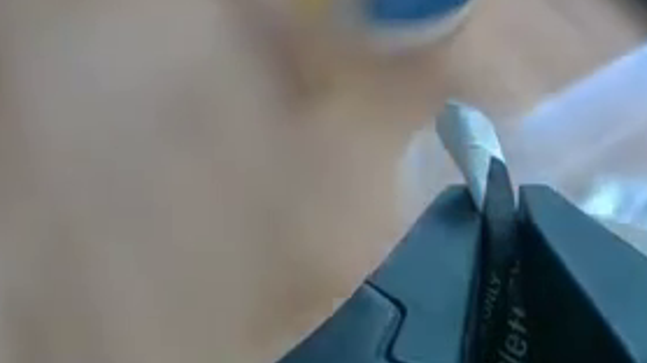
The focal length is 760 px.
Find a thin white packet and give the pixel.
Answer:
(471, 143)

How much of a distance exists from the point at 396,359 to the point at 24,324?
294mm

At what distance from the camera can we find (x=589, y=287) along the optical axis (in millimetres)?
74

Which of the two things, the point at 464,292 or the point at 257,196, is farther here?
the point at 257,196

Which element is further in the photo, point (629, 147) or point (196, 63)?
point (196, 63)

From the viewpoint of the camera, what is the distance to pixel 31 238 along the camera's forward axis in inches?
13.71

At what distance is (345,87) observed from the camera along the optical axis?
0.385 metres

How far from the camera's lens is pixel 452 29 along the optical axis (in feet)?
1.297

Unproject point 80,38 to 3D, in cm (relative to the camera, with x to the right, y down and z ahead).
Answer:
(-12.5, -7.6, 41.2)

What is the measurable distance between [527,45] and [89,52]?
229 mm

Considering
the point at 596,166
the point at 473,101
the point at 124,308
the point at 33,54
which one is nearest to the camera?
the point at 124,308

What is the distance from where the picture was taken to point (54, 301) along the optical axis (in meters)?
0.331

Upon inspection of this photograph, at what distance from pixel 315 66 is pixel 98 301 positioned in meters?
0.151

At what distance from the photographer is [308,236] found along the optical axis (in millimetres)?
341

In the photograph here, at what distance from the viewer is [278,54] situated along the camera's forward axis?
1.313 ft

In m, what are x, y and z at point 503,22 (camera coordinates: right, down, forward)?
(0.101, -0.089, 0.406)

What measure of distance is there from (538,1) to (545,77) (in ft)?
0.190

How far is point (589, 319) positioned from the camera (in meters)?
0.073
